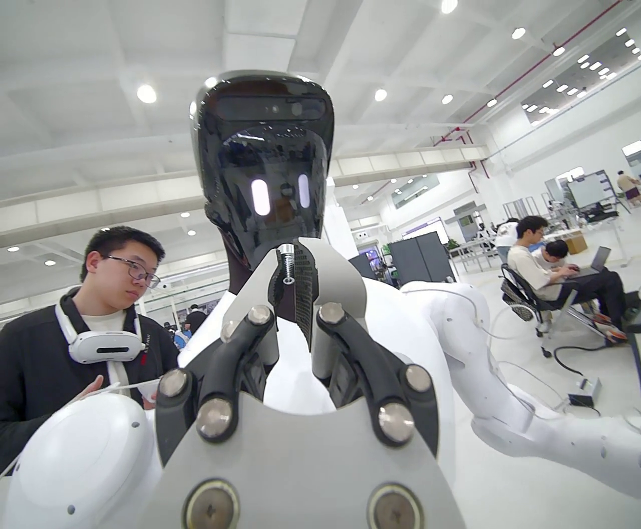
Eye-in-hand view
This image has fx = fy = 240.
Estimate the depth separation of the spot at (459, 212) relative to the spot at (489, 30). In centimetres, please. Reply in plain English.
Something like 237 cm.

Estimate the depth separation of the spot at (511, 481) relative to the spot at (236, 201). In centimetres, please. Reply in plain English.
Something like 79 cm.

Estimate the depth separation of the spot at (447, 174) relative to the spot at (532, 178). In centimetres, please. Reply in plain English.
Something like 142 cm.

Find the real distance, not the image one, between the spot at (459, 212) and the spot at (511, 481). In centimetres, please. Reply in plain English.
Approximately 583 cm.

